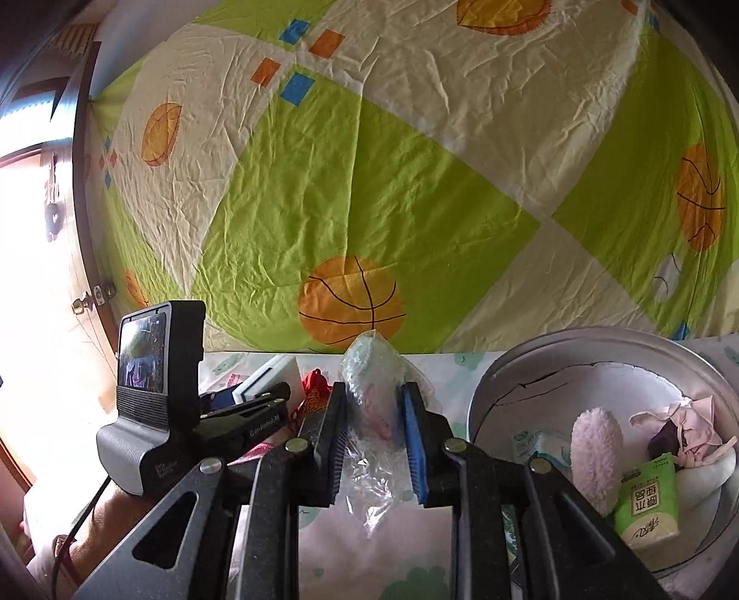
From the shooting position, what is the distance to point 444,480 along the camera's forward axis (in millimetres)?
68

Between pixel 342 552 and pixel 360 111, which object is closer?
pixel 342 552

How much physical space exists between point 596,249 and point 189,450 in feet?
1.43

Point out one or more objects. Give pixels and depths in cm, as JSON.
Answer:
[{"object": "tin", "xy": [578, 351], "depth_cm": 25.3}, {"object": "plastic bag", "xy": [371, 415], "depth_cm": 11.1}]

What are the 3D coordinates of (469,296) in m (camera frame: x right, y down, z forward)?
(0.119, -0.026, 0.334)

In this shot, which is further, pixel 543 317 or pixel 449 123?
pixel 543 317

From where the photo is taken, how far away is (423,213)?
0.28m

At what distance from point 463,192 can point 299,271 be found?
8.67 inches

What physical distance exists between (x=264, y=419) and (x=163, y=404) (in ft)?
0.24

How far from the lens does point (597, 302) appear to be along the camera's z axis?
0.946 ft

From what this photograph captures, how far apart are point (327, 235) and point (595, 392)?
35.5cm

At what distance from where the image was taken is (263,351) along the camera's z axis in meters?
0.47

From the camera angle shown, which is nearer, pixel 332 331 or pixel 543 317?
pixel 543 317

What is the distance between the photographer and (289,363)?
0.881ft

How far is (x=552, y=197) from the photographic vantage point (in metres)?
0.24

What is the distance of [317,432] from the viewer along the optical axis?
89mm

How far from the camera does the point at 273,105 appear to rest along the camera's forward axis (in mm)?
264

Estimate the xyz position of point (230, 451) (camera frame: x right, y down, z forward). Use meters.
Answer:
(-0.084, 0.079, 0.138)
